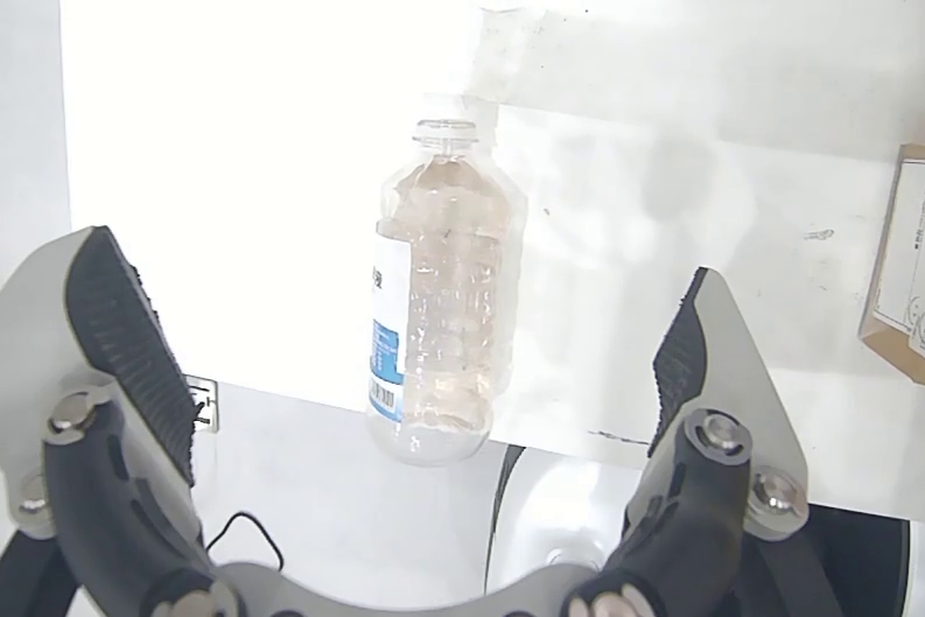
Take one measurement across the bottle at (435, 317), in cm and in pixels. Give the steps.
True size: about 18.5 cm
Opposite edges: (425, 465), (452, 102)
Size in pixels = sqrt((452 - 425)^2 + (465 - 102)^2) = 364 px
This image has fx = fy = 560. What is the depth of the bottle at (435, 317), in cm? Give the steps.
Depth = focal length * true size / size in pixels = 560 * 18.5 / 364 = 28.5 cm
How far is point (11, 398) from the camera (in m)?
0.09
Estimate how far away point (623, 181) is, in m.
0.28
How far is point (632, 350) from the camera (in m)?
0.30
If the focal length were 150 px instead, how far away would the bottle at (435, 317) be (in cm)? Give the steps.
Depth = focal length * true size / size in pixels = 150 * 18.5 / 364 = 7.6 cm
